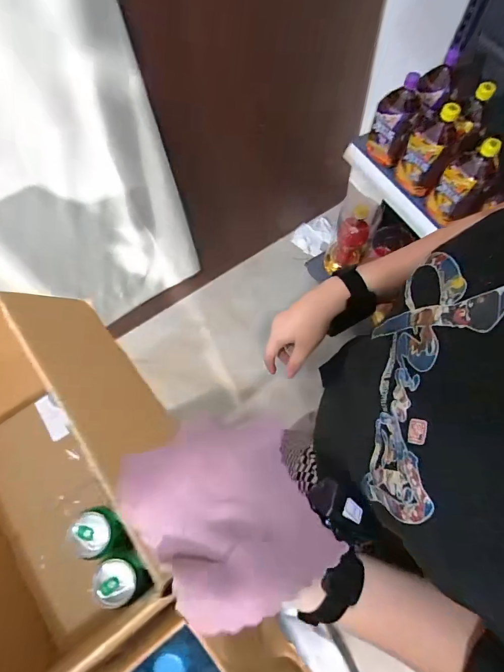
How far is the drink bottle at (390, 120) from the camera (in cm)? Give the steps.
Opposite edges: (416, 72), (378, 164)
Actual size ≈ 21.8 cm
Apparent size = sqrt((416 - 378)^2 + (164 - 72)^2) = 100 px
Focal length ≈ 380 px
Depth = focal length * actual size / apparent size = 380 * 21.8 / 100 = 82.8 cm
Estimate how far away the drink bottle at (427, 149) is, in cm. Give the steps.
Opposite edges: (452, 101), (410, 195)
Actual size ≈ 21.6 cm
Apparent size = sqrt((452 - 410)^2 + (195 - 101)^2) = 103 px
Depth = focal length * actual size / apparent size = 380 * 21.6 / 103 = 79.7 cm
